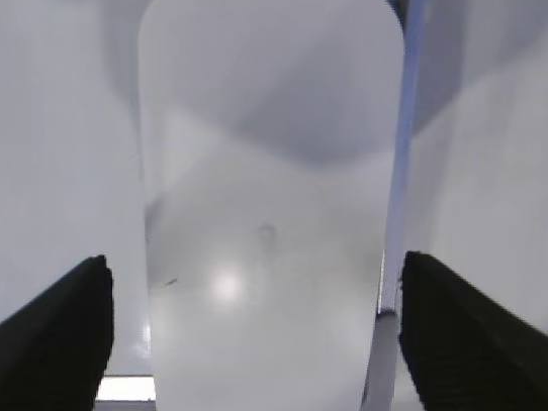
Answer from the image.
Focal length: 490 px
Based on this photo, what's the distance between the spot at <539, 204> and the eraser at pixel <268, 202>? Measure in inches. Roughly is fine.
4

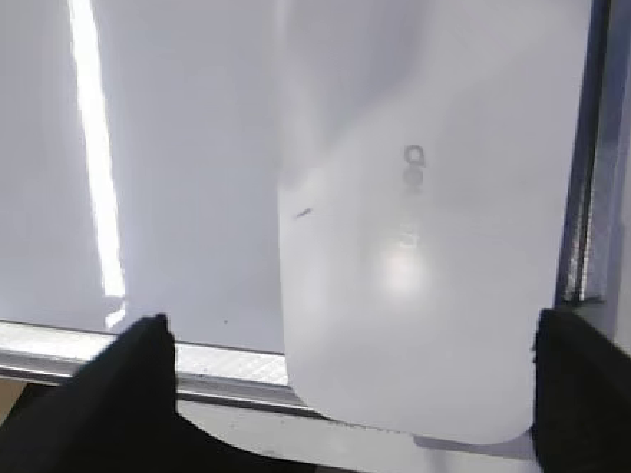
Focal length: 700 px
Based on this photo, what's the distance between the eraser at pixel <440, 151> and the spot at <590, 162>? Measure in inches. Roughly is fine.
2

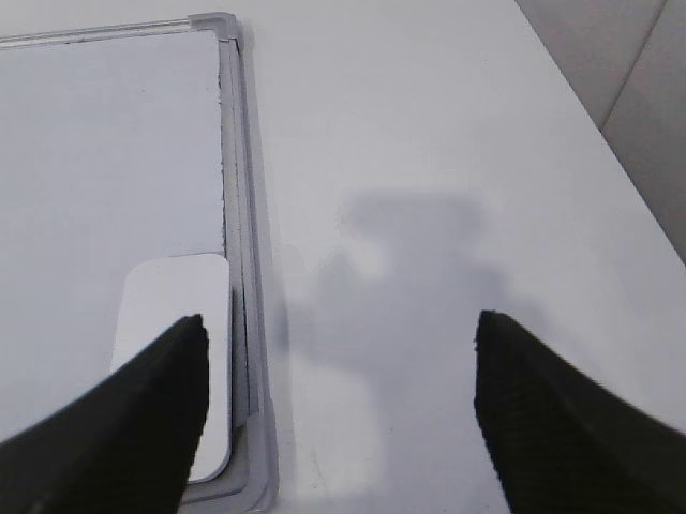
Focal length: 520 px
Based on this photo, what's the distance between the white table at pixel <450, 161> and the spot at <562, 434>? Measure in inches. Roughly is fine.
14

